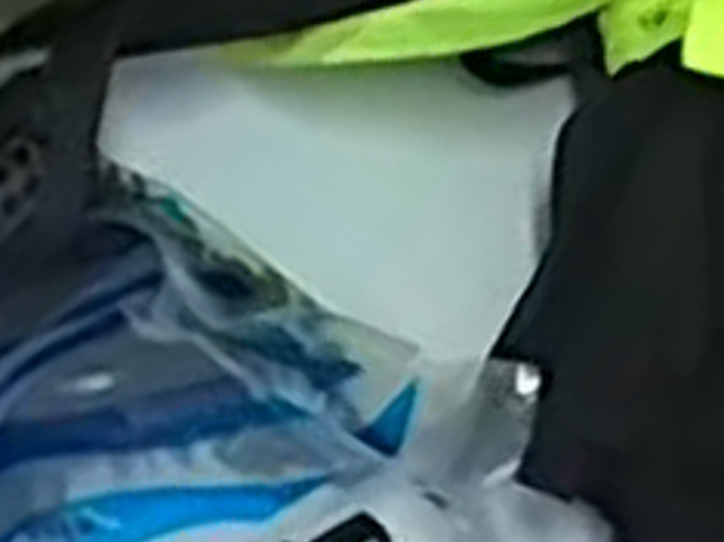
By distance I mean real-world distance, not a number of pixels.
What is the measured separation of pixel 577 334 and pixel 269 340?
80 millimetres

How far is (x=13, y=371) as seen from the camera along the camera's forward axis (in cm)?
58.3

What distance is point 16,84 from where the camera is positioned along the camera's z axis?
615mm

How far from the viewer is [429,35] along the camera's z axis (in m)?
0.65

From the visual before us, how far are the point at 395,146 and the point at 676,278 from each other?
16.7 cm

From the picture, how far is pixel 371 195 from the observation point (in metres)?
0.70

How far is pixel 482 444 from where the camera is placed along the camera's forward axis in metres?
0.58

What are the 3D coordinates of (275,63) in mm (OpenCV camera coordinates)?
(-27, -65, 696)

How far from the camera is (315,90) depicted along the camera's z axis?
70.5 cm

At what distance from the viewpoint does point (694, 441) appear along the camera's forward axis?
540 mm

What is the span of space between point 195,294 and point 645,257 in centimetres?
13.4

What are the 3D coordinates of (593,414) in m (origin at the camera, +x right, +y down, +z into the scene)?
(0.057, 0.036, 0.552)

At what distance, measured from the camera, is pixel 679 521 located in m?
0.55

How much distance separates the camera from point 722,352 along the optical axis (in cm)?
54.5

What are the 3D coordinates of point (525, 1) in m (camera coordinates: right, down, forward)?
(0.045, -0.075, 0.615)
